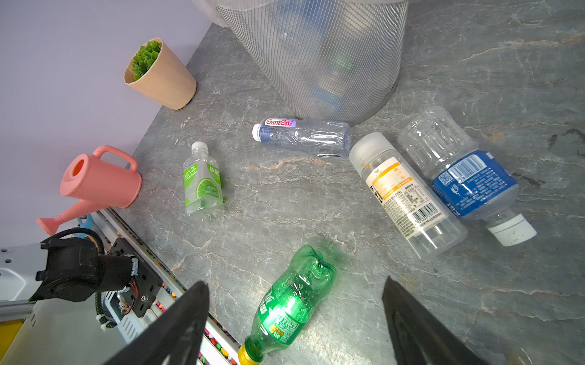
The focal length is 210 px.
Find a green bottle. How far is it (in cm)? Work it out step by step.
Location: (294, 303)
Endpoints: (263, 296), (304, 326)
Apparent size = √((304 − 263)² + (326 − 296)²) = 51 px
Physical size ≈ 6.0 cm
Distance from the camera = focal length × physical size ÷ apparent size = 210 × 6.0 ÷ 51 = 24.7 cm
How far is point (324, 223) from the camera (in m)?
0.322
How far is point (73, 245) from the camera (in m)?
0.341
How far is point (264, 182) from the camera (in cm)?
39.2
